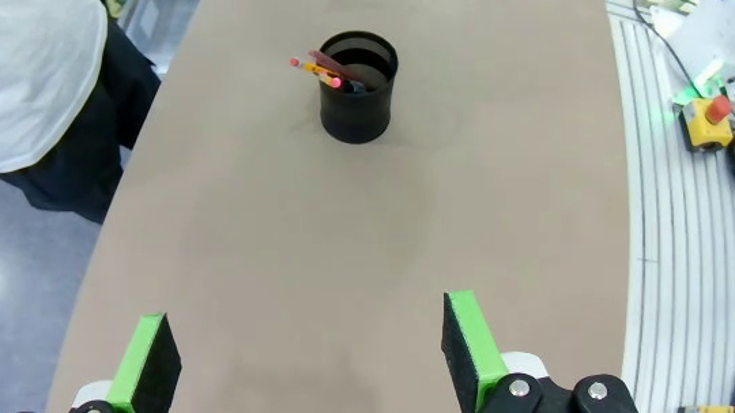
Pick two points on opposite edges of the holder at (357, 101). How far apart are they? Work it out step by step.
Physical size ≈ 12.3 cm
Edges: (356, 143), (360, 32)
Size in pixels = √((360 - 356)² + (143 - 32)²) = 111 px
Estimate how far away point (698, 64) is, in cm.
65.5
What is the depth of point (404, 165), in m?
0.541
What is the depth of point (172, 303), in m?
0.497
